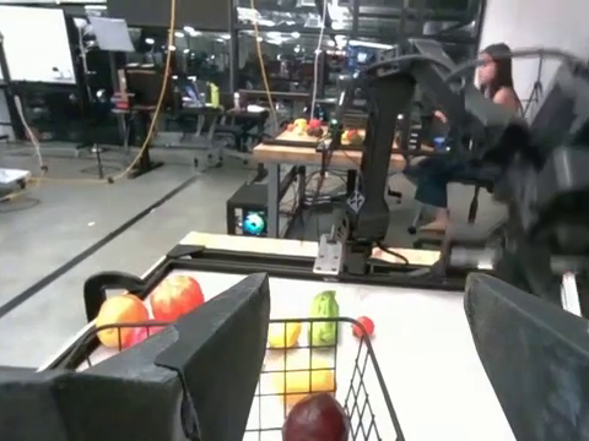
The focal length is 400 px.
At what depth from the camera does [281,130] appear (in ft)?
8.02

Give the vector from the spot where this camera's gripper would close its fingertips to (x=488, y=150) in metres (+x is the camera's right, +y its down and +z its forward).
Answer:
(0.177, -0.092, 0.280)

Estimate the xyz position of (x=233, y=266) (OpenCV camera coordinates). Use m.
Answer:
(-0.116, 0.090, 0.787)

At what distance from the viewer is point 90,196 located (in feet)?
11.86

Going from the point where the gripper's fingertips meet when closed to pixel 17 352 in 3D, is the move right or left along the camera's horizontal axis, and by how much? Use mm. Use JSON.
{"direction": "left", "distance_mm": 1181}

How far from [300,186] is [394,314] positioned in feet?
7.50

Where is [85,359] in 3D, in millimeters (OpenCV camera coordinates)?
(-272, 183, 543)

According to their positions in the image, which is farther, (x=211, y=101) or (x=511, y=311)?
(x=211, y=101)

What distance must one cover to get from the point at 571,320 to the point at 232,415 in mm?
69

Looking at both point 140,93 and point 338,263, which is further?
point 140,93

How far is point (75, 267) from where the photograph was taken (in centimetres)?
245.9

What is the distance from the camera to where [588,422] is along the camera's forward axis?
0.191ft

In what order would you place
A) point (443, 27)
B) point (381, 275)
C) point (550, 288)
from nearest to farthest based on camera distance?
point (550, 288) → point (381, 275) → point (443, 27)

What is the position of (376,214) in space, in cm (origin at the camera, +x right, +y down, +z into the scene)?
(14.4, -1.0, 68.9)

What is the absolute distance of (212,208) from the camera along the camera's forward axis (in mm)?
3444

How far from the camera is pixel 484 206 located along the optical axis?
2.77 meters

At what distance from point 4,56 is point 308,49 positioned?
2.65 m

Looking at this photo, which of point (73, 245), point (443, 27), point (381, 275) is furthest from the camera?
point (443, 27)

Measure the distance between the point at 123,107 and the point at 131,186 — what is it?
28.68 inches

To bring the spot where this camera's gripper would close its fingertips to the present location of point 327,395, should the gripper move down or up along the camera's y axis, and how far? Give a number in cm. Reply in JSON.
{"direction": "down", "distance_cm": 16.3}

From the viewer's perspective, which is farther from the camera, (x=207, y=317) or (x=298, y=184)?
(x=298, y=184)

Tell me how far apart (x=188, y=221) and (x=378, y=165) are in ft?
8.89

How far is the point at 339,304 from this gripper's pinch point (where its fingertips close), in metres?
0.59

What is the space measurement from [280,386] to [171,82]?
3742 millimetres

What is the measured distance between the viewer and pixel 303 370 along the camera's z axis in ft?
1.50

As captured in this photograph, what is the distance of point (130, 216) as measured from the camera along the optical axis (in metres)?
3.23

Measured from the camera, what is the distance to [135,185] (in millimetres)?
3966
